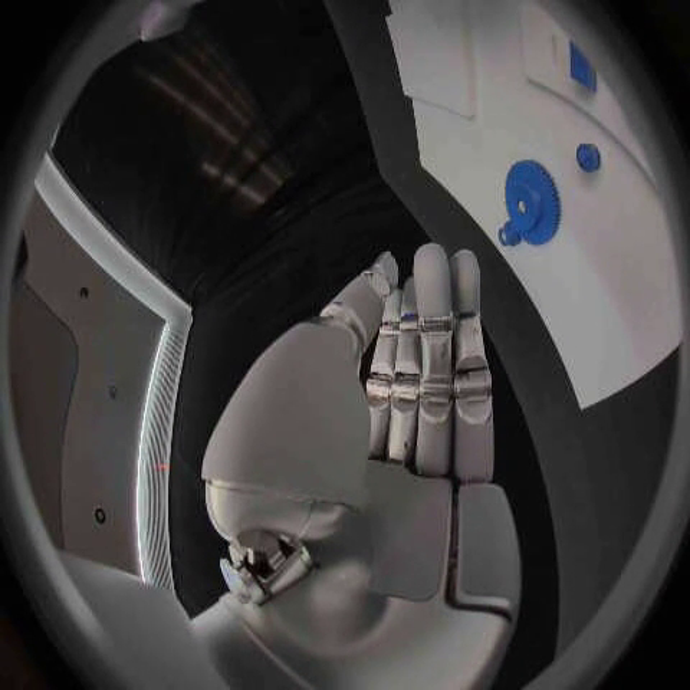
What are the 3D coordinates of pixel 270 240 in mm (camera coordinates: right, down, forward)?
(-504, -546, 1149)

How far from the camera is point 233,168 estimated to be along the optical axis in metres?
0.769

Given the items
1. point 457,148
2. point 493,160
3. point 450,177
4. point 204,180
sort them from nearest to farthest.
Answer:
point 493,160 < point 457,148 < point 450,177 < point 204,180

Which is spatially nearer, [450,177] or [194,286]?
[450,177]

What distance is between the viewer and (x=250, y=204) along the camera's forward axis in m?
0.949

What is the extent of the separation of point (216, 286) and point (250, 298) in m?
0.513

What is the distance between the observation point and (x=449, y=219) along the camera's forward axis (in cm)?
29.6

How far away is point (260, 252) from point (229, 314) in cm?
38.4

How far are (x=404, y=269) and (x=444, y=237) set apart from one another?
414mm

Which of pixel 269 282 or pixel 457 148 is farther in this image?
pixel 269 282

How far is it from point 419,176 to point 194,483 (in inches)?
64.95

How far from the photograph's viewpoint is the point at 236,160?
742 millimetres

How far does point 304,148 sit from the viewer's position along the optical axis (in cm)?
78.9

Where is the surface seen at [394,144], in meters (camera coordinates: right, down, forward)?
(0.110, -0.386, 0.369)

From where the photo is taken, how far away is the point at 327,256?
93.2 cm

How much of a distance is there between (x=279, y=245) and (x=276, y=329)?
467mm

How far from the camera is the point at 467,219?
237mm

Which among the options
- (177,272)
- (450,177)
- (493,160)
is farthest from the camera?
(177,272)

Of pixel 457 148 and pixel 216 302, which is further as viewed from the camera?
pixel 216 302

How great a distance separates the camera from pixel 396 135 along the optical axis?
335mm

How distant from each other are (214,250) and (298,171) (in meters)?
0.712

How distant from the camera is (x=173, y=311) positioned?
122.6cm

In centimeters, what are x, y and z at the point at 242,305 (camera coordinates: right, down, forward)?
(-65.6, -20.0, 110.0)
